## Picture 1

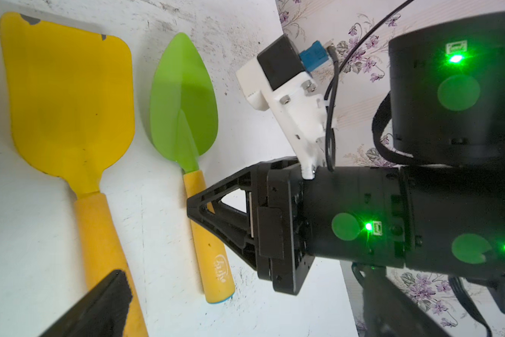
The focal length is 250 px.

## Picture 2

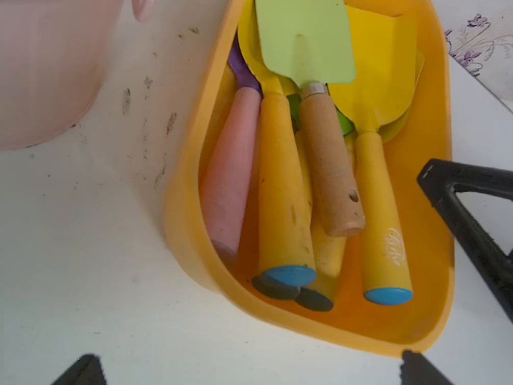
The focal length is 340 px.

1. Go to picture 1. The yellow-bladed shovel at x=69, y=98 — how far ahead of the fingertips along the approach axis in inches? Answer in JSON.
{"value_in": 3.5}
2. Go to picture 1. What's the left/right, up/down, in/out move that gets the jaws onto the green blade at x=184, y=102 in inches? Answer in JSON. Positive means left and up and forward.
{"left_in": 2.4, "up_in": 0.4, "forward_in": 6.3}
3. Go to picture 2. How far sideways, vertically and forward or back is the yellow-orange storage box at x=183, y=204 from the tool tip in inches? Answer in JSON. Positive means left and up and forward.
{"left_in": 1.1, "up_in": 1.0, "forward_in": 1.6}
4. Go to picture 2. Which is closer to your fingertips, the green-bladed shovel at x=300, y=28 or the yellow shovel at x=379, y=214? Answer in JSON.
{"value": "yellow shovel"}
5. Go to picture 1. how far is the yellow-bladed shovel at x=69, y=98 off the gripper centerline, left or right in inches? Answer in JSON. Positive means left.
{"left_in": 4.4}
